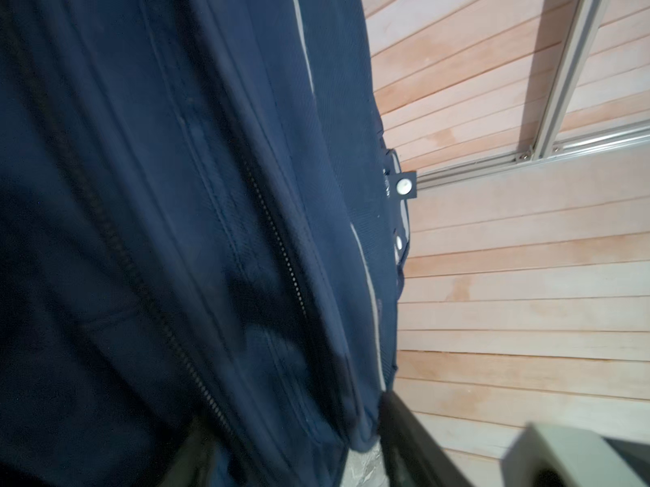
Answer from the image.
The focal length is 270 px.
Find the distance between point (389, 128) and the camera. Measure in millimeters. 673 millimetres
Tell me the depth offset from point (263, 161) to point (452, 138). Measure in millimeters. 647 millimetres
Point (414, 110) and point (538, 416): distance, in millimeters? 672 millimetres
Work out which of point (495, 396) and point (404, 344) is closer to the camera. Point (495, 396)
How far into the scene is point (538, 416), counting from the camera, in millimeters? 626 millimetres
